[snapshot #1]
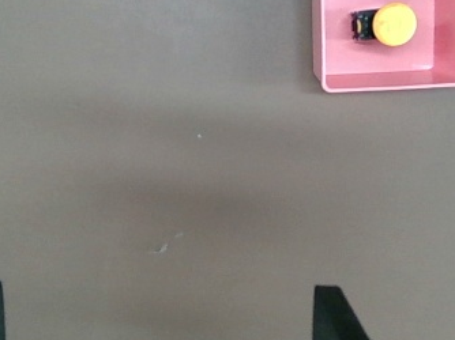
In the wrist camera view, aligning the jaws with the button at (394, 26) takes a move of 19.0 cm right and 9.6 cm up.
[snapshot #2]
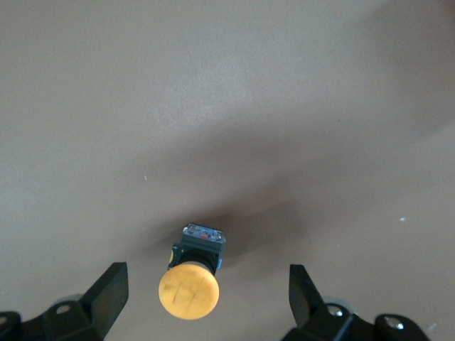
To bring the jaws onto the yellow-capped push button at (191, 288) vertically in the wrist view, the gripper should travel 1.4 cm down.
